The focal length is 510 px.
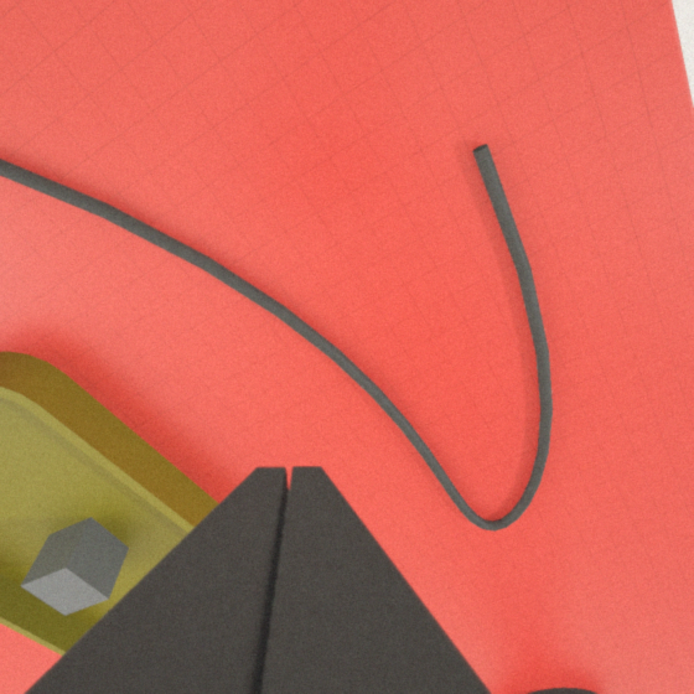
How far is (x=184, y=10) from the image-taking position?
15.0 centimetres

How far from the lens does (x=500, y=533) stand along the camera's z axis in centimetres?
28.2

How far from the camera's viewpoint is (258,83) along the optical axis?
0.161 metres

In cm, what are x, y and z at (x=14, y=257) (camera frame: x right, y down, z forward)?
(-12.4, -3.4, 19.0)

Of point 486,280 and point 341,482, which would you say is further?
point 341,482

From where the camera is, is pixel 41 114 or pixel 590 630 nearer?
pixel 41 114

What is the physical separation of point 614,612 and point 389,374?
9.57 inches

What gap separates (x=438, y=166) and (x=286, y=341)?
9.0 cm

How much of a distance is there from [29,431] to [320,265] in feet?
0.513

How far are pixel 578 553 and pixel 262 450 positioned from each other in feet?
0.632

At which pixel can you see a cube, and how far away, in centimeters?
[76, 566], 24.4 centimeters

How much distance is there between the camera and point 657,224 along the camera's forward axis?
188 mm

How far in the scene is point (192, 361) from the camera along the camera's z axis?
217mm

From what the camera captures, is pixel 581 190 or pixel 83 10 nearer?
pixel 83 10

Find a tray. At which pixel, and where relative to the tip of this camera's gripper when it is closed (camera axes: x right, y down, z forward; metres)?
[78, 492], offset (-0.123, 0.045, 0.156)

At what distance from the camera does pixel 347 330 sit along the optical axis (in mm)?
210

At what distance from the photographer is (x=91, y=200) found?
0.175m

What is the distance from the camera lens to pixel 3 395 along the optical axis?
0.197m

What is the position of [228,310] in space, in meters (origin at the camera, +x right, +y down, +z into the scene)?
(-0.047, -0.015, 0.204)
